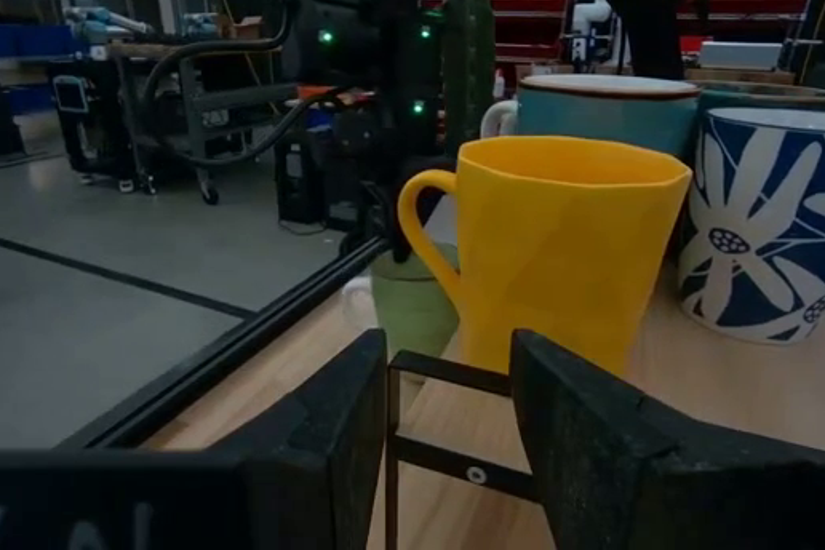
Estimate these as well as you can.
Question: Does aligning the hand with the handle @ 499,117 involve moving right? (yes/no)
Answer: yes

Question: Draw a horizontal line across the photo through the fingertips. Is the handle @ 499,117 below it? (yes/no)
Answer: No.

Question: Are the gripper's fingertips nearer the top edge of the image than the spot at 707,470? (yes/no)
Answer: Yes.

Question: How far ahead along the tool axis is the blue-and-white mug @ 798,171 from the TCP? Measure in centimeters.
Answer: Roughly 12.4 cm ahead of the tips.

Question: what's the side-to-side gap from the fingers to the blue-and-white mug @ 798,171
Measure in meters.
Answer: Probably 0.155 m right.

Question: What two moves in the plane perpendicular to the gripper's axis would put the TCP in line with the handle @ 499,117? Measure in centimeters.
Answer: Move the gripper 4.5 cm right and 3.3 cm up.

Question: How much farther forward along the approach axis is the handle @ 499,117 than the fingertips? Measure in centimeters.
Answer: I'd say 23.9 cm.

